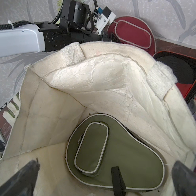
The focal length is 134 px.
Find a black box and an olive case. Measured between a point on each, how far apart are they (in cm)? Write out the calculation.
Black box: pixel (183, 69), depth ≈ 44.5 cm
Olive case: pixel (123, 155), depth ≈ 38.4 cm
Gap in the image plane ≈ 31.8 cm
Depth gap = 44.5 - 38.4 = 6.1 cm
Total distance = sqrt(gap in the image plane^2 + depth gap^2) = sqrt(31.8^2 + 6.1^2) = 32.4 cm
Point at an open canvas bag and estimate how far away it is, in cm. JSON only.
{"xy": [41, 104], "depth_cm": 29.1}
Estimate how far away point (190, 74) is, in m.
0.431
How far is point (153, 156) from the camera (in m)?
0.363
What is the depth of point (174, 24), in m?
0.520
